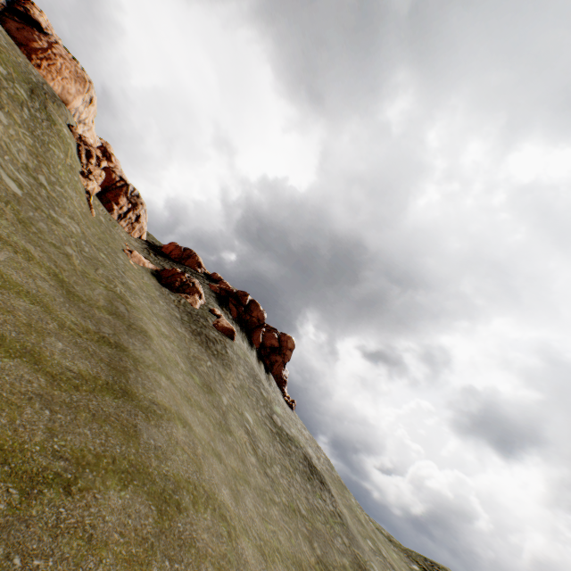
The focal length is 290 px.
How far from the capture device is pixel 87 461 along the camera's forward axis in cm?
635

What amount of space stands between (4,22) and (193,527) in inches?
1928

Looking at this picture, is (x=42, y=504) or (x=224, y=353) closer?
(x=42, y=504)

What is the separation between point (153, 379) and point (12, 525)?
7418 millimetres

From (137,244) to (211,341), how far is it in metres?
20.1

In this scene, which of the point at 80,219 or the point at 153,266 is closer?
the point at 80,219

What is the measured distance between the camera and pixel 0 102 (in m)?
18.2

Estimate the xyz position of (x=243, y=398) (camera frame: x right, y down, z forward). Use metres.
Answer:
(-3.58, 9.54, 24.14)

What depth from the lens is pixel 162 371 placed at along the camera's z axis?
1365 cm

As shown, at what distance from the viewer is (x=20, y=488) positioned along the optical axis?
500cm

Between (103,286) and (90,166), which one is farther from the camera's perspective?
(90,166)

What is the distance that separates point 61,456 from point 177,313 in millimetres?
21802

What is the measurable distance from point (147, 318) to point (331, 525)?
19560 millimetres

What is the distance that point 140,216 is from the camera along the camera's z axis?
40281mm

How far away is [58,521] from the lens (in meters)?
5.03

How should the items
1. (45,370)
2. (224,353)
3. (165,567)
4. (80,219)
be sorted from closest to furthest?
(165,567) < (45,370) < (80,219) < (224,353)

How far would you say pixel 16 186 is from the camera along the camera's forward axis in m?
15.1

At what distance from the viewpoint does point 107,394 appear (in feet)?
28.8

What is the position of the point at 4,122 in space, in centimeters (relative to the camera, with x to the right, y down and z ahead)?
(-1731, -1004, 1761)

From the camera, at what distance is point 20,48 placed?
1173 inches

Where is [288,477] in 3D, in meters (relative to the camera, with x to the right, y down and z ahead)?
(0.23, 13.92, 20.67)

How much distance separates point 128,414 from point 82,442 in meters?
2.07

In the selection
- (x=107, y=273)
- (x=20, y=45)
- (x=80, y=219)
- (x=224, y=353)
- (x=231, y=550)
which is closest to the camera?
(x=231, y=550)
